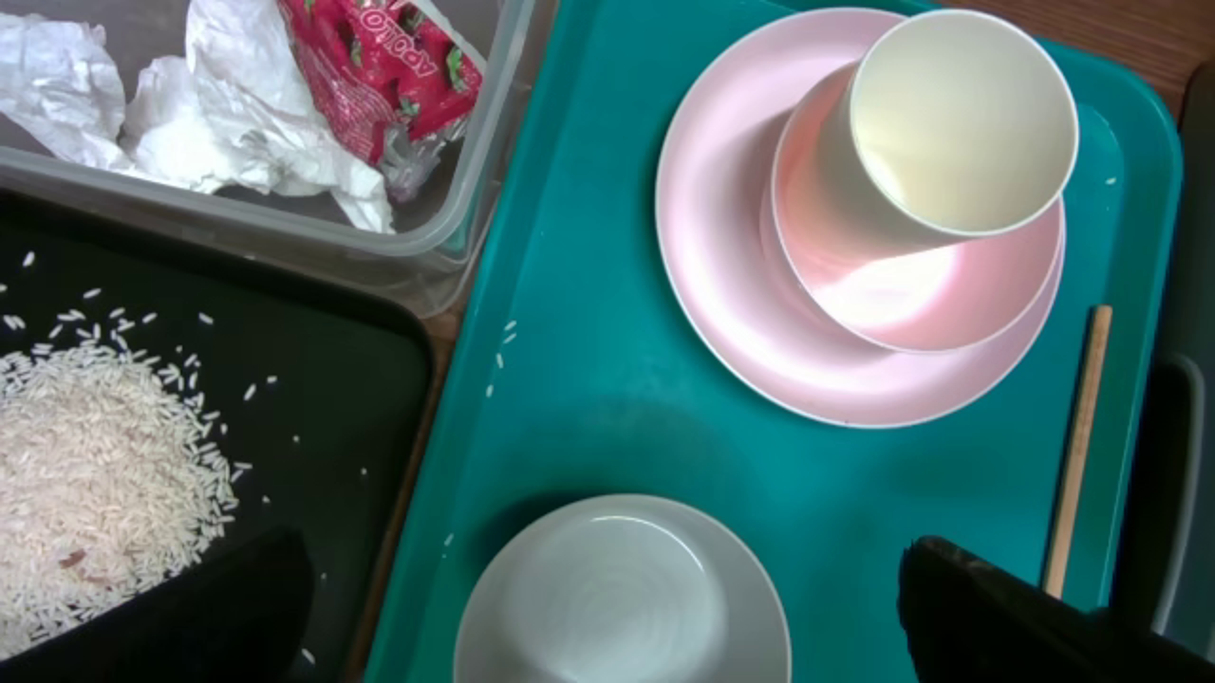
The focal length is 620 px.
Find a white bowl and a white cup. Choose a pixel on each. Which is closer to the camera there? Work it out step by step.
White bowl: pixel (627, 594), depth ≈ 26.0 cm
White cup: pixel (952, 129), depth ≈ 22.5 cm
Comparison: 22.5 < 26.0
Closer to the camera: white cup
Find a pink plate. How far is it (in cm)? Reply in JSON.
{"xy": [845, 382], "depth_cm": 27.3}
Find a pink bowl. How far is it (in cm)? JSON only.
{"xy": [931, 302], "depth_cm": 28.0}
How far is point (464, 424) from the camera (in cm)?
25.8
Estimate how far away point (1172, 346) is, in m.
0.284
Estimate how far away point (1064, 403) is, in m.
0.290
